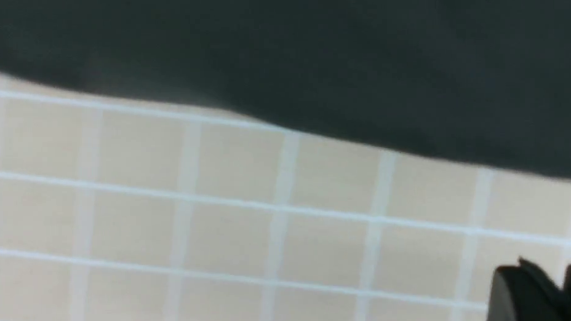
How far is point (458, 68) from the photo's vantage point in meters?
0.241

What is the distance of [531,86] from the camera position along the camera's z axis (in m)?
0.239

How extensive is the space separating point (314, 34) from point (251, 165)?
6.9 cm

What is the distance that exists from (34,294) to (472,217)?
22.2 centimetres

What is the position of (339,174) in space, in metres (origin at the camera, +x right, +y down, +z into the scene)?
(0.026, 0.007, 0.264)

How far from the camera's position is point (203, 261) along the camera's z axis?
28.1 centimetres

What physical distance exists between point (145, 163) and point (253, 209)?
0.185 feet

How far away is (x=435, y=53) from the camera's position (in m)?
0.241

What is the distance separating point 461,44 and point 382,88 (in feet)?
0.129

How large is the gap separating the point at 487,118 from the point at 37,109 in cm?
21.1

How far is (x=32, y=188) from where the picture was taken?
0.944ft

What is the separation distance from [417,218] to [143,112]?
14.0cm

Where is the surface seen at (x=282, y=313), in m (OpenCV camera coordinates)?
(-0.002, 0.077, 0.279)

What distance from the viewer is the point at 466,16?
0.782 feet

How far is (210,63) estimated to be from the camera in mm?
259

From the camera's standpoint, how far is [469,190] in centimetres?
25.6

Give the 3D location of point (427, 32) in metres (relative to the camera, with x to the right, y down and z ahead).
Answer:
(0.062, -0.056, 0.241)

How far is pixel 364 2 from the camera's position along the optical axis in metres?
0.243
